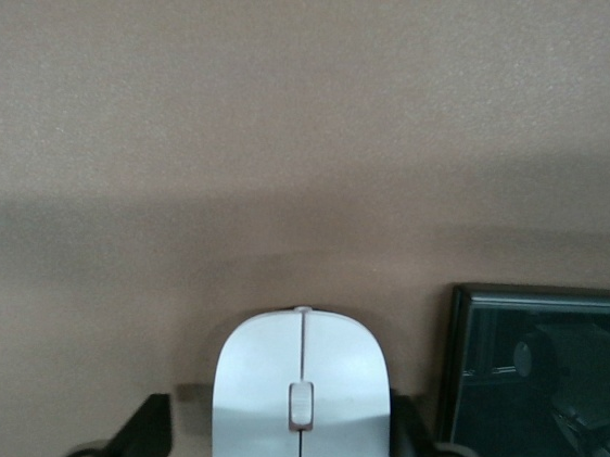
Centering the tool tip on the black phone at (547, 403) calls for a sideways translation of 86 mm to the right.
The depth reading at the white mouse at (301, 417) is 127 mm.
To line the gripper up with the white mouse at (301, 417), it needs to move 9 mm to the right.
